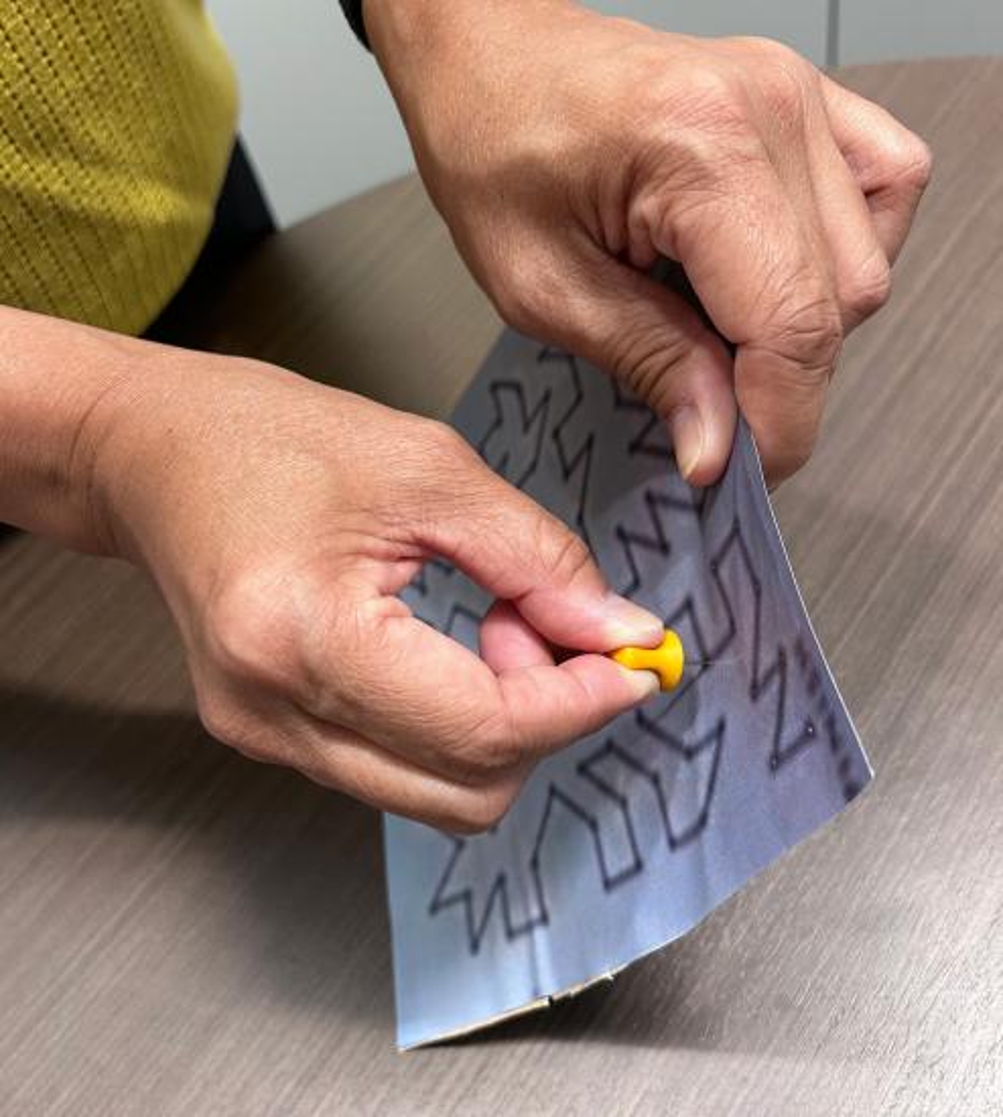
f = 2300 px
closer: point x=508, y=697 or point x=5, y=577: point x=508, y=697
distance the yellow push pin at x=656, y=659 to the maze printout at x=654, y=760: 0.03m
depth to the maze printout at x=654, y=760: 0.54m
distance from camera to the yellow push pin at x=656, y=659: 0.52m
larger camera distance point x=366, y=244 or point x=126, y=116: point x=366, y=244
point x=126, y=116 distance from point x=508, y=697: 0.24m
